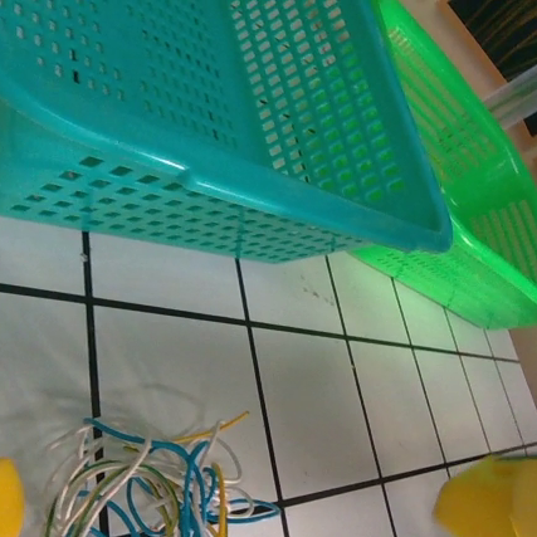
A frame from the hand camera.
* **wrist-cam gripper alignment to the teal basket near [244, 130]:** 0.5 inches to the left and 1.0 inches up
* **the green basket near [504, 276] separation from fingertips:** 13.5 inches
* **gripper advance to level with the teal basket near [244, 130]:** 12.0 inches
